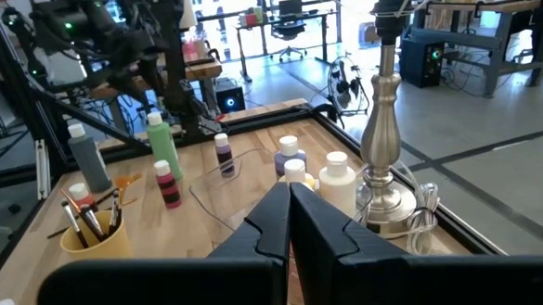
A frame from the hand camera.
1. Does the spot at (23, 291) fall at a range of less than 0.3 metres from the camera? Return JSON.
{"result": false}
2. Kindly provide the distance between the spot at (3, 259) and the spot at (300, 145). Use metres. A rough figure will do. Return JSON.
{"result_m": 0.65}
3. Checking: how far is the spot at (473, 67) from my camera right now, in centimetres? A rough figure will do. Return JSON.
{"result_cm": 315}
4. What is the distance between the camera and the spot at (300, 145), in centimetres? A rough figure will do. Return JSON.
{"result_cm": 79}
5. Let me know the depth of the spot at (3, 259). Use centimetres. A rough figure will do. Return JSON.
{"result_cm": 53}
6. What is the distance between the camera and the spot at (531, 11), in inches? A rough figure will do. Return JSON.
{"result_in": 102}
